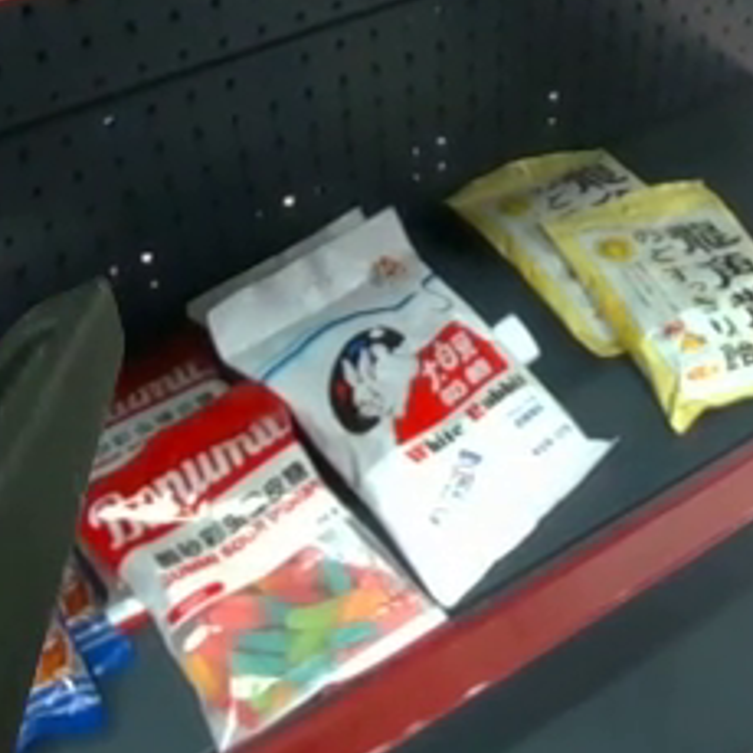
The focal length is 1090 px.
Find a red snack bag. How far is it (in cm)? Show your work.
Location: (276, 594)
Edge pixels: (163, 434), (332, 684)
Size in the image = √((332 − 163)² + (684 − 434)²) = 302 px
Real size ≈ 15.9 cm
Distance = focal length × real size ÷ size in the image = 1090 × 15.9 ÷ 302 = 57.4 cm
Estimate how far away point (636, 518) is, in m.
0.593
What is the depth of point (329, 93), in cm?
66.3
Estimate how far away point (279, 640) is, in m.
0.520
